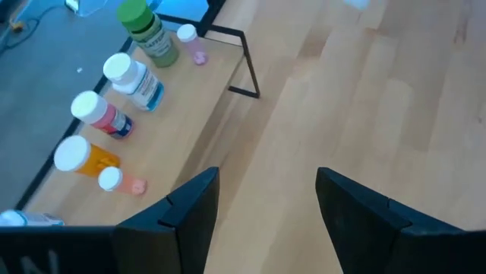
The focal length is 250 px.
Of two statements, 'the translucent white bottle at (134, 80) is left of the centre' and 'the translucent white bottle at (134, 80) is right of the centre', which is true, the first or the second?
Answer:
the first
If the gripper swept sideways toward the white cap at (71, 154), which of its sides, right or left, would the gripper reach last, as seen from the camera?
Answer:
left
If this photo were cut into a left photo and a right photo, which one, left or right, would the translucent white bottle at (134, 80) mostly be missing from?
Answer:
right
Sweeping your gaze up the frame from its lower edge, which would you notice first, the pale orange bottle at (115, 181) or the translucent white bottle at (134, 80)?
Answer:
the pale orange bottle
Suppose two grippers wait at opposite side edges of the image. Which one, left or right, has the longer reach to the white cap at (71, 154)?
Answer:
right
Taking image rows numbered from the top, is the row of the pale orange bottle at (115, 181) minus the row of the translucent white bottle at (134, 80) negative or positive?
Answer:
positive
